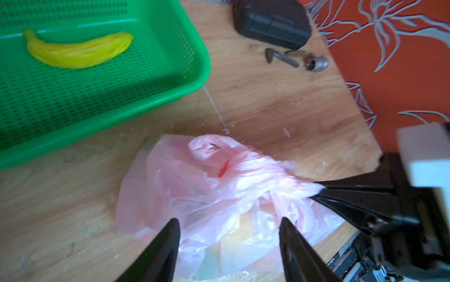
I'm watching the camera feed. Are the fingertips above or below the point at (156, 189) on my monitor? Below
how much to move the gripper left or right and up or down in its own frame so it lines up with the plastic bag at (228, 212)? Right 2 millimetres and down 38 millimetres
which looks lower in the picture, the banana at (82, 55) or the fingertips The fingertips
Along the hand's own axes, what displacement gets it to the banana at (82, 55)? Left 243 millimetres, up 82 millimetres and forward 235 millimetres
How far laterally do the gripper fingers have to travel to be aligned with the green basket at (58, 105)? Left 277 millimetres
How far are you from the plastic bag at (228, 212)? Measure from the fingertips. Approx. 56 millimetres
